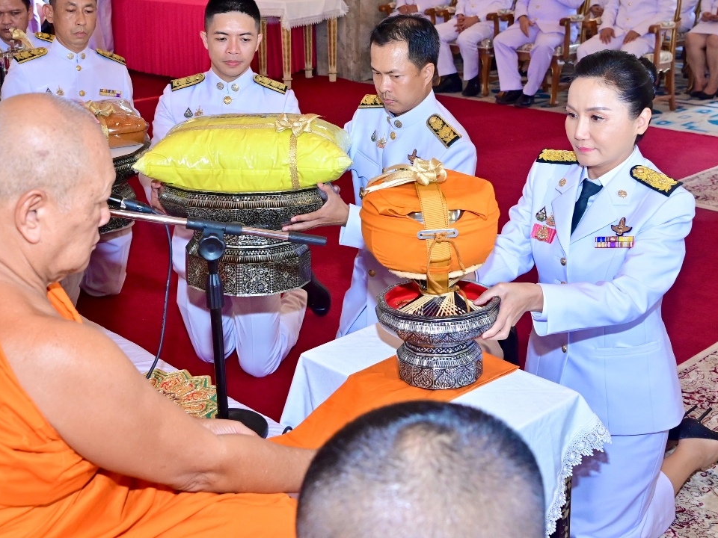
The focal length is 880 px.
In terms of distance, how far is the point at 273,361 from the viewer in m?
3.71

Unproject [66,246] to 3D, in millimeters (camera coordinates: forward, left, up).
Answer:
(1571, 527, 41)

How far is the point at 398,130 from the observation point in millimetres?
3222

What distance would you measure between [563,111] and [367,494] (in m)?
8.26

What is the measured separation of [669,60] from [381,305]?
24.2ft

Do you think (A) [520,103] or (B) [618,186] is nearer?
(B) [618,186]

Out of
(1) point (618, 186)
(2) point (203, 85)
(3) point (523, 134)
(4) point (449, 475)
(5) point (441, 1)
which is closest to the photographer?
(4) point (449, 475)

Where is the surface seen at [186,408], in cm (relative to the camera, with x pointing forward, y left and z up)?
(334, 66, -53)

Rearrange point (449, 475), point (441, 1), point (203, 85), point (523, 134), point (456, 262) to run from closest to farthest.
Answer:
point (449, 475), point (456, 262), point (203, 85), point (523, 134), point (441, 1)

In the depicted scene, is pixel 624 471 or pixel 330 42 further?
pixel 330 42

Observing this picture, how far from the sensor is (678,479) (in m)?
2.82

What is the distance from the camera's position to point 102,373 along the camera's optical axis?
56.4 inches

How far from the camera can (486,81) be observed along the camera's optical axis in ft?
31.3

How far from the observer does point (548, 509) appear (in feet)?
6.84

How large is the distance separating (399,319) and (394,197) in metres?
0.28

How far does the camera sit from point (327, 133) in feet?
8.81

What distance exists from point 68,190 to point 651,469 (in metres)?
1.80

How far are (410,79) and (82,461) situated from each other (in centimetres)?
192

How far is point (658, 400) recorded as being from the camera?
245 cm

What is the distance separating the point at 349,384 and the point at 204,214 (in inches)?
31.0

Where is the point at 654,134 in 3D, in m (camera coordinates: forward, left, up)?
(7.62, -2.50, 1.15)

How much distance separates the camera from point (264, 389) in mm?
3606

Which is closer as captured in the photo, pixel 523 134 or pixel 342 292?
pixel 342 292
